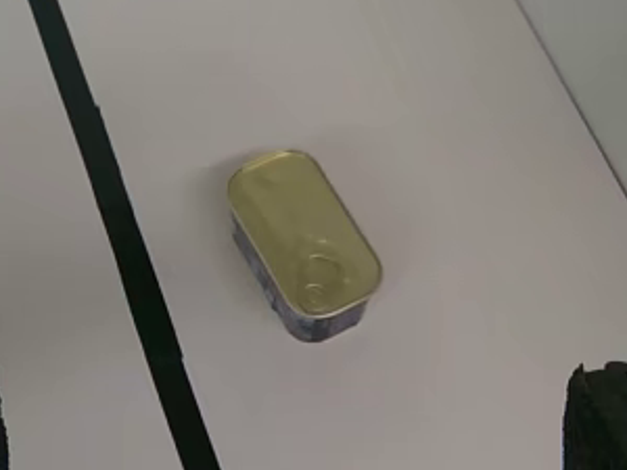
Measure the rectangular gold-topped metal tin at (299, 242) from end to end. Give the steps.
Real span ~ 10.7 cm
Opposite edges: (249, 162), (352, 324)
Apparent span = sqrt((352 - 249)**2 + (324 - 162)**2) = 192 px
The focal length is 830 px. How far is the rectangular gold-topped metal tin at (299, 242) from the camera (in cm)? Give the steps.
Distance from the camera = focal length * real span / apparent span = 830 * 10.7 / 192 = 46.3 cm
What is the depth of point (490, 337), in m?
0.487
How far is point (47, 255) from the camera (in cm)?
47.5
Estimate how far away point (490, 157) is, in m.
0.533
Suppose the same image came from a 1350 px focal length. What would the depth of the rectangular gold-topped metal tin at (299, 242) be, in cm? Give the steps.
Distance from the camera = focal length * real span / apparent span = 1350 * 10.7 / 192 = 75.2 cm
